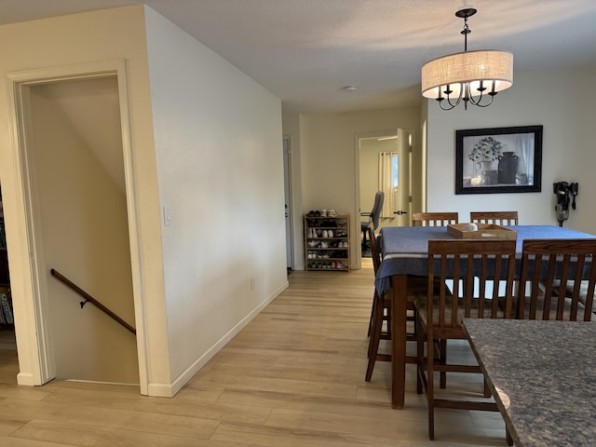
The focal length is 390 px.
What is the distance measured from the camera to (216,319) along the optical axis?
3090 millimetres

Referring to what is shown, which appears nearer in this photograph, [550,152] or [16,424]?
[16,424]

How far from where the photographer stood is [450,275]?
80.1 inches

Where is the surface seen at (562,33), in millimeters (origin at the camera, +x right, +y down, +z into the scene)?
(1991, -1431, 2930)

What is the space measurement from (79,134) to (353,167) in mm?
3847

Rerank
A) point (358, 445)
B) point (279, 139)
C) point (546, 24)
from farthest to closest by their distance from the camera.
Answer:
1. point (279, 139)
2. point (546, 24)
3. point (358, 445)

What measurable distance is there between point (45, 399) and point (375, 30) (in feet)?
10.8

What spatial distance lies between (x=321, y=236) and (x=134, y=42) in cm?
410

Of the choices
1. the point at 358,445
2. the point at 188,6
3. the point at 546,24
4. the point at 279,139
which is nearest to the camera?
the point at 358,445

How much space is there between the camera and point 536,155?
4.01 meters

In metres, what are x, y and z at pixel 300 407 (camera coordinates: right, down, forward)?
(0.01, 1.06, 2.25)

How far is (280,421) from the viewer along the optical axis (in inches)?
83.7

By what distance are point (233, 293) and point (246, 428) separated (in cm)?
144

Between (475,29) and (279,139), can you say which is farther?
(279,139)

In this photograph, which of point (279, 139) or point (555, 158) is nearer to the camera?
point (555, 158)

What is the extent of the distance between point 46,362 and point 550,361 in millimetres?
2988

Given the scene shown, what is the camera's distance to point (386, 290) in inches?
85.4

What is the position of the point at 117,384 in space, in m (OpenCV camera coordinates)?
(-1.22, 1.09, 2.64)

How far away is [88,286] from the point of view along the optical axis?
3.08 m

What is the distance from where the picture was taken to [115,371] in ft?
11.1

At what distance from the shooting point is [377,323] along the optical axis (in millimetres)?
2410

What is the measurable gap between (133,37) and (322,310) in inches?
114

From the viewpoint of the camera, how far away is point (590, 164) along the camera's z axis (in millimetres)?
3932
